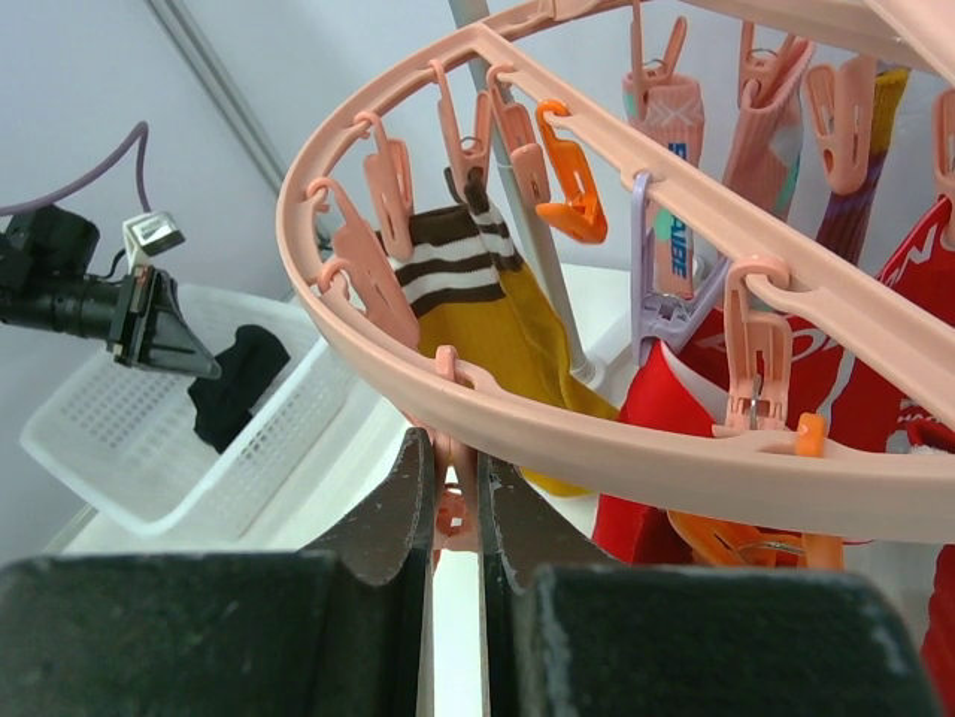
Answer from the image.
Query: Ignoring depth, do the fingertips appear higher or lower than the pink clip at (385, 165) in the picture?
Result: Lower.
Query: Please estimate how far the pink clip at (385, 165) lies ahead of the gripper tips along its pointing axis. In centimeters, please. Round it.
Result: 12 centimeters.
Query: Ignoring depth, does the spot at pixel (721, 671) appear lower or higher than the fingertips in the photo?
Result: Lower.
